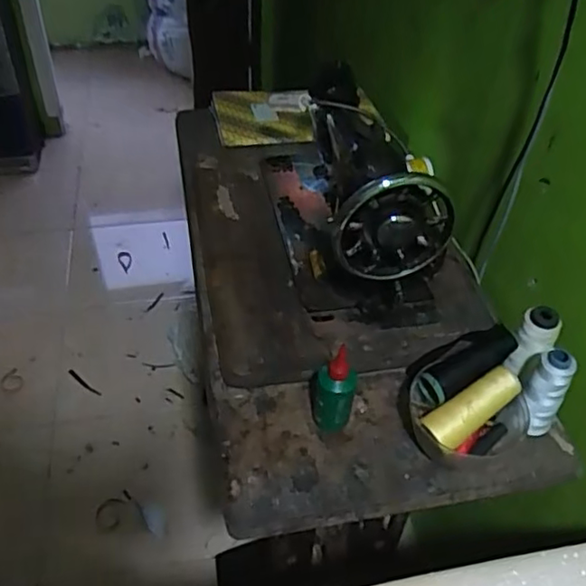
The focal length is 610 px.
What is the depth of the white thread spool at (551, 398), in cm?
64.8
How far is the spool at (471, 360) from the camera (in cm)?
65.9
